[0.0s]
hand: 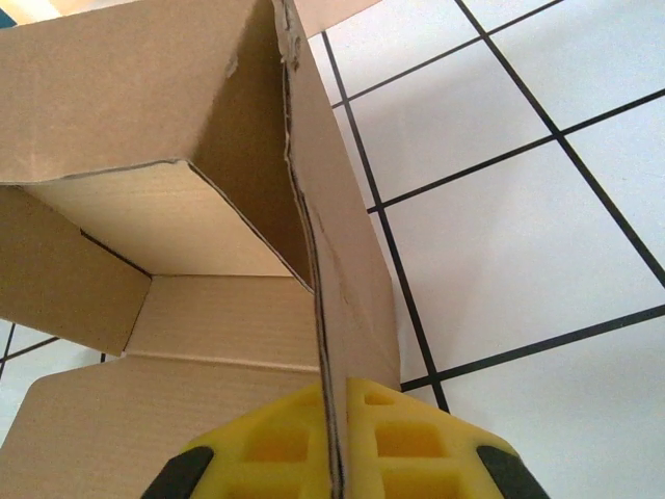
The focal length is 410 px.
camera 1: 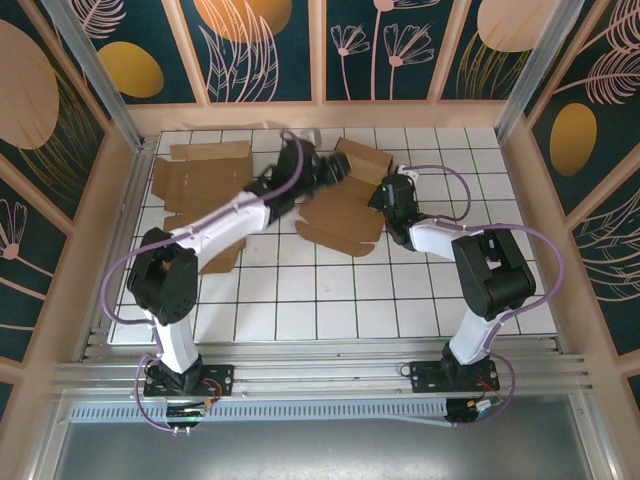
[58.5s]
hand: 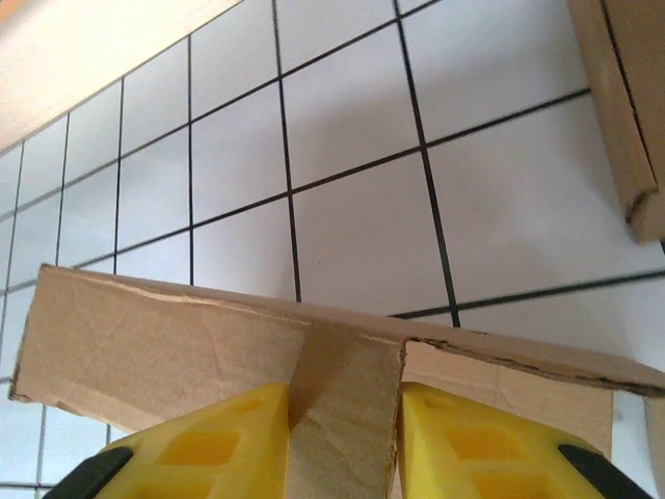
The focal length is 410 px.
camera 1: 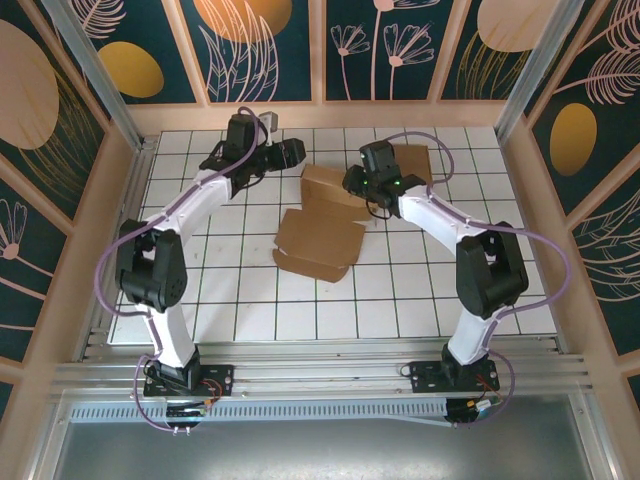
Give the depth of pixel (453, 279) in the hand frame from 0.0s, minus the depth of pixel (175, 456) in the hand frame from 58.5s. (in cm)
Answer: 13.1
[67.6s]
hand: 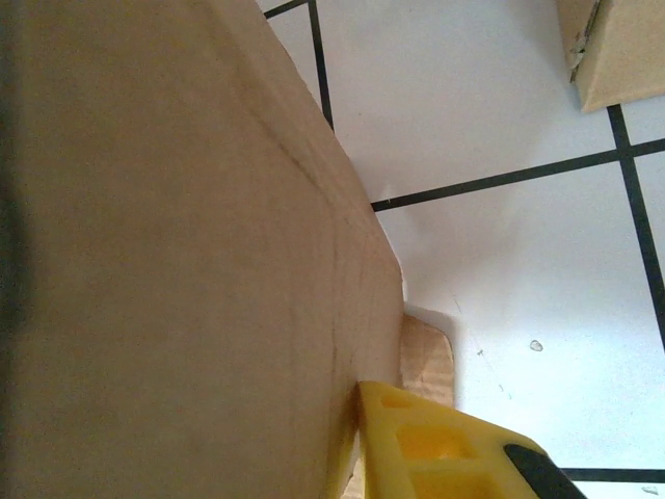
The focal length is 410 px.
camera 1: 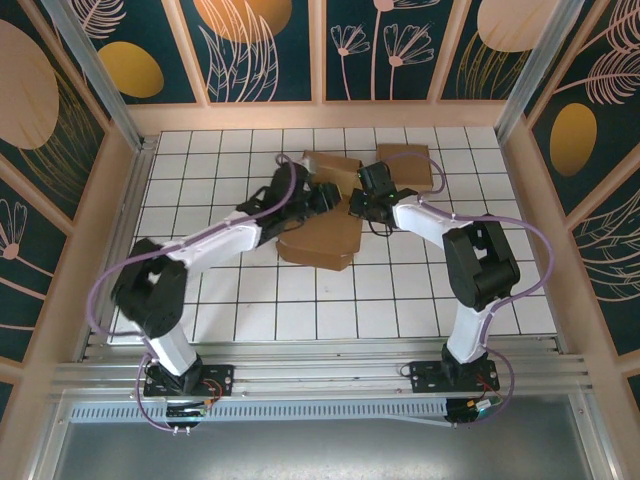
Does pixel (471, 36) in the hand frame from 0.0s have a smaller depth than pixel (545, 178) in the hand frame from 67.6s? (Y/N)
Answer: N
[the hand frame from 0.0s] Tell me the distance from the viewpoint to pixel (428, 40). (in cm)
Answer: 28.7
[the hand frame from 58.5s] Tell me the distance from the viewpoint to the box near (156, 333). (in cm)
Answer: 11.8
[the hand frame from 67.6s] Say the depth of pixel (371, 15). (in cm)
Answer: 16.9
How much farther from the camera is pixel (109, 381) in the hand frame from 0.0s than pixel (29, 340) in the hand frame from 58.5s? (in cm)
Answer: 8.3
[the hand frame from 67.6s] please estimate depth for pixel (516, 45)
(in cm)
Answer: 14.8
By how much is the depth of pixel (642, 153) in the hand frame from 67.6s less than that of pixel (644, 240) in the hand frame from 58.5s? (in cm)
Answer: 5.7
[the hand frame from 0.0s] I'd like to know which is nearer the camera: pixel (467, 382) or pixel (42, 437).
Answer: pixel (467, 382)
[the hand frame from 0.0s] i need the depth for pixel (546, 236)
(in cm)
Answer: 18.9
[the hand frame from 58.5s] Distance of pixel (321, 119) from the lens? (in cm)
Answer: 29.6
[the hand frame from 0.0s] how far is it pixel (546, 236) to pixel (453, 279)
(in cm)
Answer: 4.7
